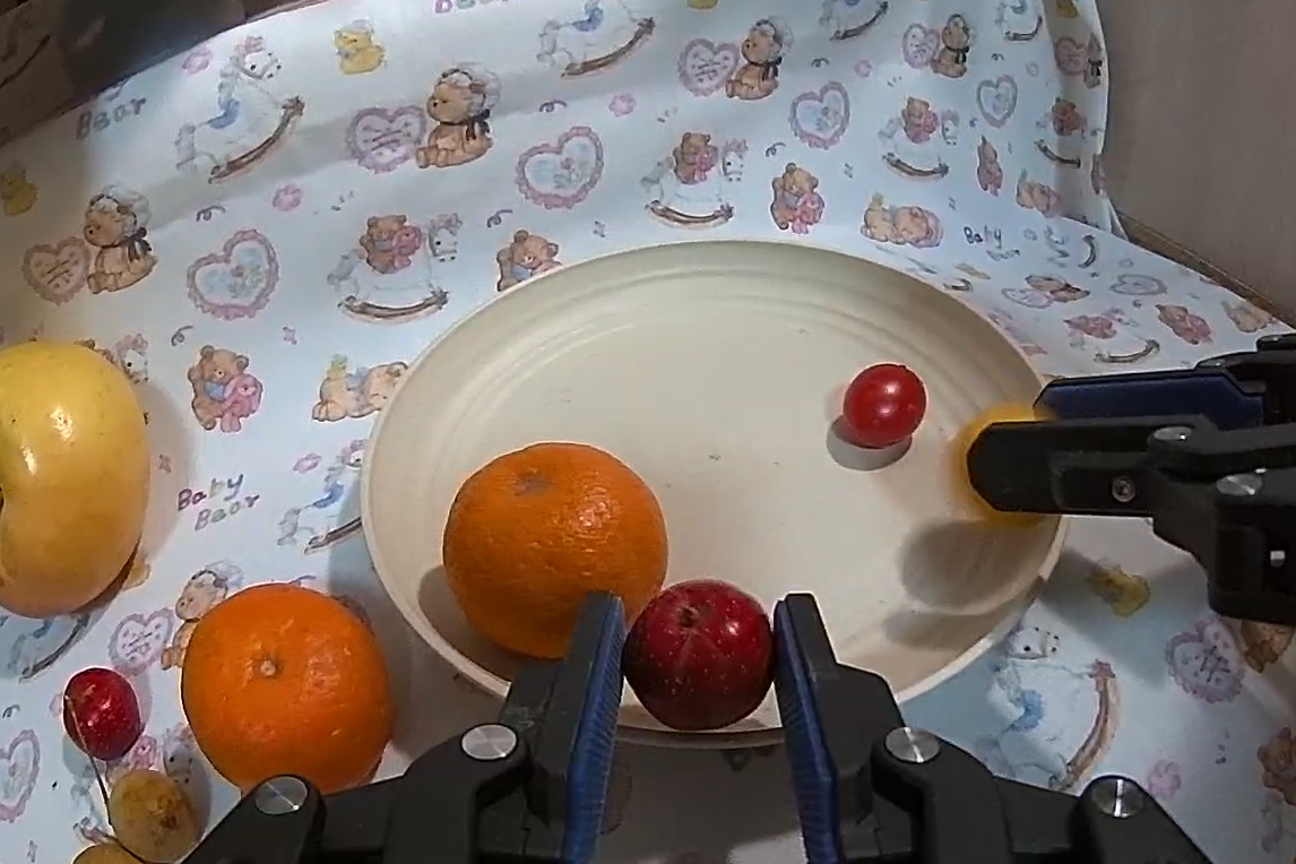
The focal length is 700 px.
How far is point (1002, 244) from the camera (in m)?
0.36
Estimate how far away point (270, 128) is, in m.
0.18
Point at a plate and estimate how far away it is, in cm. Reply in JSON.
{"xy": [702, 364], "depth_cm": 23.6}
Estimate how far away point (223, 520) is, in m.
0.20
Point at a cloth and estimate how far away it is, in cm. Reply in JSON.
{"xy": [199, 226], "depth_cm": 19.0}
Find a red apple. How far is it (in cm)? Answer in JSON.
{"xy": [702, 645], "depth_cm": 10.9}
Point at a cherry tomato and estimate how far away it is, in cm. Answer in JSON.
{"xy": [884, 399], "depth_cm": 19.5}
